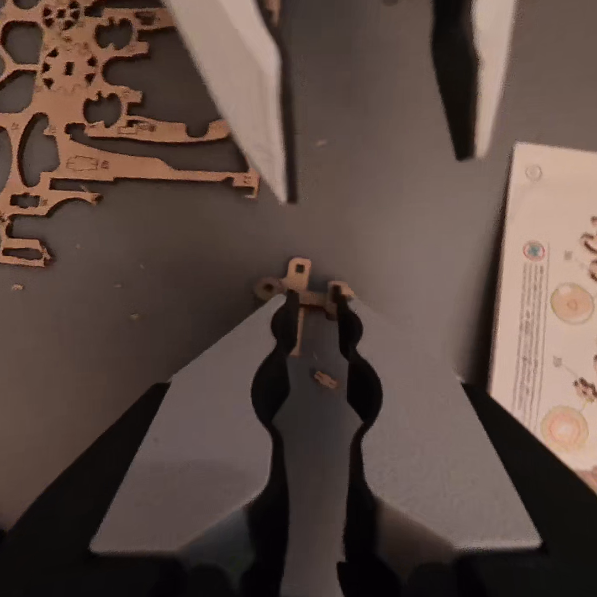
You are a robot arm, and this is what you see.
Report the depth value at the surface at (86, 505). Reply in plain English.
That's 70mm.
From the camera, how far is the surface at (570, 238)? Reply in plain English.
Estimated at 163mm.
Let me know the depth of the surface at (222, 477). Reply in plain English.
That's 73mm.
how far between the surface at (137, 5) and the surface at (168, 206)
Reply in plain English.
Straight line: 90mm.
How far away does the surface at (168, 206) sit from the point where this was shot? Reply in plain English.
188mm from the camera.
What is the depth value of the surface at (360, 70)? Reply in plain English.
189mm.
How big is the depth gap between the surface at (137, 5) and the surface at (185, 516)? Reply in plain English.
Just about 139mm.
